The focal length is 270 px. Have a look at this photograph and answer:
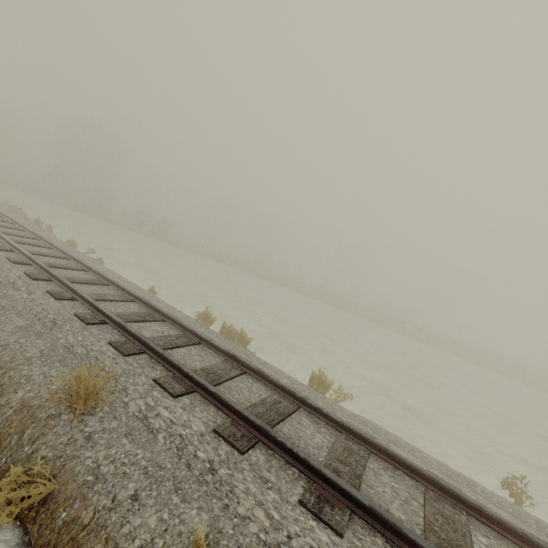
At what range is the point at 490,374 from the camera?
84.1 ft

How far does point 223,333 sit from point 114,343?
391 centimetres

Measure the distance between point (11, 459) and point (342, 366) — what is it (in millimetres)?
12321

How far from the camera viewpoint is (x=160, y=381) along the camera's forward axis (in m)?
4.54

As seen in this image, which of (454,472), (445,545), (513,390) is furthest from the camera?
(513,390)

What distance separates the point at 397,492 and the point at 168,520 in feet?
10.5

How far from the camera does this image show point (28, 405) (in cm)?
357

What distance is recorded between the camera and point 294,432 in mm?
4531

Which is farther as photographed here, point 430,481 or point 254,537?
point 430,481

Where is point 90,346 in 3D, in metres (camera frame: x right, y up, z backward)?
(-3.36, -1.33, -5.02)

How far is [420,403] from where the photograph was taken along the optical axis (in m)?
12.0

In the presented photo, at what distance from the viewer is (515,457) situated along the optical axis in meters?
9.88

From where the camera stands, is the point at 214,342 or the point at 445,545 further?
the point at 214,342

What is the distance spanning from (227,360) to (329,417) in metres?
2.45

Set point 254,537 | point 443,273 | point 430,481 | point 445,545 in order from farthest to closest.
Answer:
point 443,273 > point 430,481 > point 445,545 > point 254,537

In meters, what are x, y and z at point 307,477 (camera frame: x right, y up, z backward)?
(0.44, -2.66, -3.58)

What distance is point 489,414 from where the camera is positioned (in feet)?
44.6

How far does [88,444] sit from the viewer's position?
3.23 metres

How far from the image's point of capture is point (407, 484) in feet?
13.9

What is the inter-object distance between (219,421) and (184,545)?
5.31 ft

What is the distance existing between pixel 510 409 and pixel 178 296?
2008cm

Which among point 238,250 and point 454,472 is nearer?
point 454,472
